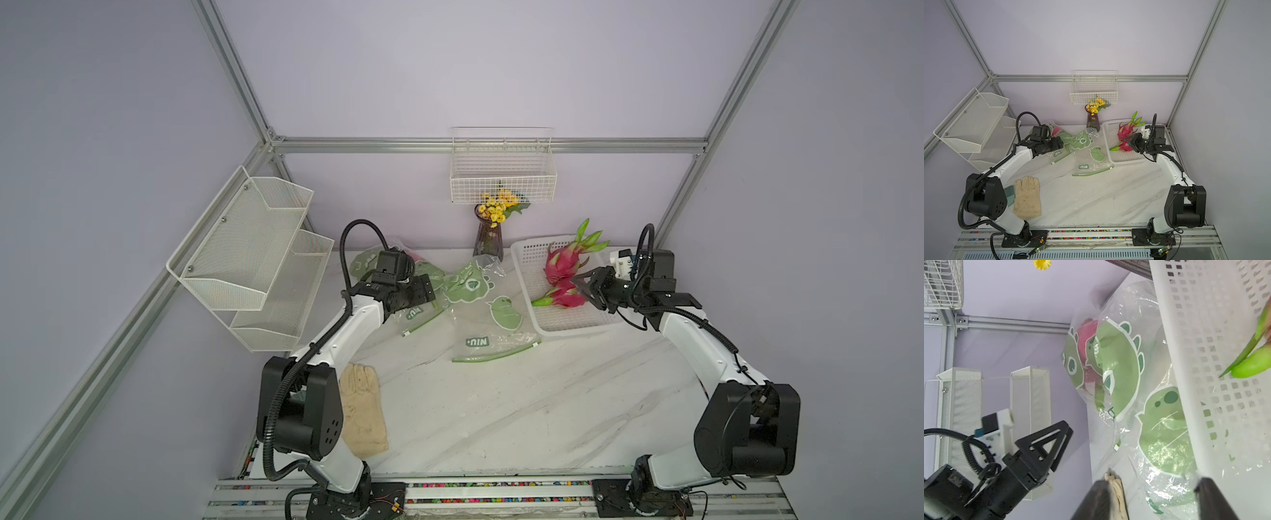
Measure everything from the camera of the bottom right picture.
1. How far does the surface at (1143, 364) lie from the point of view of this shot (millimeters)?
330 millimeters
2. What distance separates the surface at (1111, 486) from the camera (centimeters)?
67.4 centimeters
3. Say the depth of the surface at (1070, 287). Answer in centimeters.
66.4 centimeters
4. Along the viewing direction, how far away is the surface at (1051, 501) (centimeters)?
86.2 centimeters
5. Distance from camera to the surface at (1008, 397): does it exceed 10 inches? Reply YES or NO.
YES
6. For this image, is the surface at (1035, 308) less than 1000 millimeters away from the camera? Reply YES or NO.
YES
